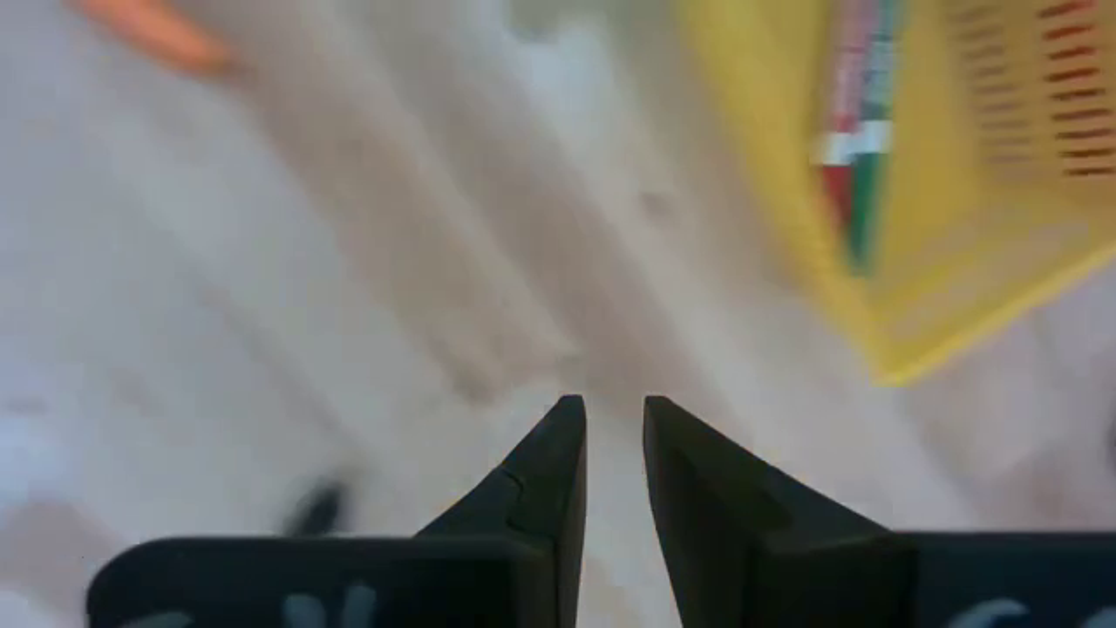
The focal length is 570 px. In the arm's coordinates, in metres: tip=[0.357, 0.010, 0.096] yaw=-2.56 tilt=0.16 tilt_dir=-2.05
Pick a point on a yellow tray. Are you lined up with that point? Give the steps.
Yellow tray: at (998, 215)
Where the gripper would land: (548, 284)
Offset right in the image ≈ 0.173 m
Offset up in the image ≈ 0.026 m
Image right, in the arm's axes = (cos(yaw), sin(yaw)) = (cos(-2.56), sin(-2.56)) = (-0.836, -0.549)
Image up, in the arm's axes = (-sin(yaw), cos(yaw)) = (0.549, -0.836)
Move = offset right * image right + offset up * image up = 0.173 * (-0.836, -0.549) + 0.026 * (0.549, -0.836) = (-0.130, -0.117) m
Goal = tip + move = (0.357, 0.010) + (-0.130, -0.117) = (0.227, -0.107) m
Length of the move = sqrt((-0.130)^2 + (-0.117)^2) = 0.175 m
Lined up (within 0.02 m)? 0.175 >= 0.02, so no
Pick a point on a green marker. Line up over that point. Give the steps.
Green marker: at (874, 136)
Where the gripper would land: (548, 284)
Offset right in the image ≈ 0.119 m
Offset up in the image ≈ 0.054 m
Image right, in the arm's axes = (cos(yaw), sin(yaw)) = (cos(-2.56), sin(-2.56)) = (-0.836, -0.549)
Image up, in the arm's axes = (-sin(yaw), cos(yaw)) = (0.549, -0.836)
Move = offset right * image right + offset up * image up = 0.119 * (-0.836, -0.549) + 0.054 * (0.549, -0.836) = (-0.070, -0.110) m
Goal = tip + move = (0.357, 0.010) + (-0.070, -0.110) = (0.287, -0.100) m
Length of the move = sqrt((-0.070)^2 + (-0.110)^2) = 0.130 m
Lined up to begin with (within 0.02 m)? 0.130 >= 0.02, so no
